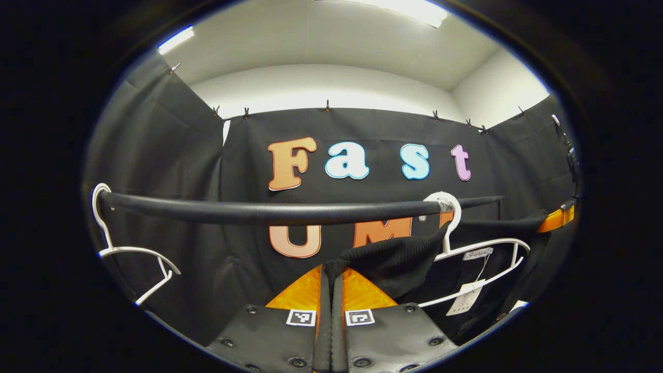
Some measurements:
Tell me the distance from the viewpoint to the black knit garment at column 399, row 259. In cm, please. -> 13.5
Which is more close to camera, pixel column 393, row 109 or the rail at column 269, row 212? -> rail at column 269, row 212
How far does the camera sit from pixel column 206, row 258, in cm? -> 57.3
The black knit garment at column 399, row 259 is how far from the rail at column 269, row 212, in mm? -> 124
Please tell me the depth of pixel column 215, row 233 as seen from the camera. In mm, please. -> 686
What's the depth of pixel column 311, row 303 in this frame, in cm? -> 8.0
